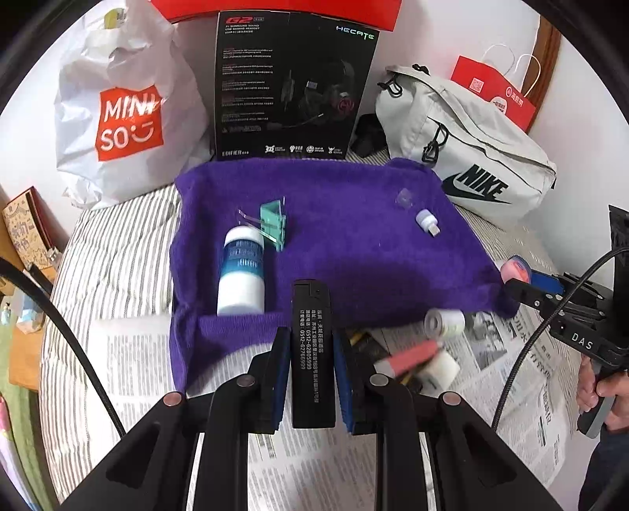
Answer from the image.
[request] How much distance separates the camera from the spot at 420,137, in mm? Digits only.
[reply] 293
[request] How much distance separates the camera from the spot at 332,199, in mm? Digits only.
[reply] 295
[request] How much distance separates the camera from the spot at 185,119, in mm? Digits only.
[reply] 219
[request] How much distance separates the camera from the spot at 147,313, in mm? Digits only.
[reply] 181
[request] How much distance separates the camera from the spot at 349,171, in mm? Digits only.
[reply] 299
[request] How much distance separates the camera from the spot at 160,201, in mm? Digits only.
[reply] 262
